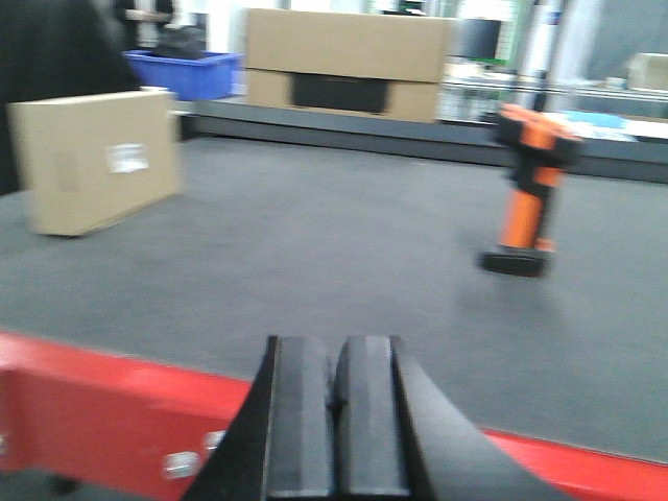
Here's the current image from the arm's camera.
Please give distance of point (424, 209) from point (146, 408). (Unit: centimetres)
about 55.3 cm

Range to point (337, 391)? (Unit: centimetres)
about 9.7 cm

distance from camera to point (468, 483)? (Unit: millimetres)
about 68 mm

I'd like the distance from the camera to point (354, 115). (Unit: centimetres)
about 128.2 cm

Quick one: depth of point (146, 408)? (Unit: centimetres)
about 34.9 cm

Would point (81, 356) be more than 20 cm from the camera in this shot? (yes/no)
yes

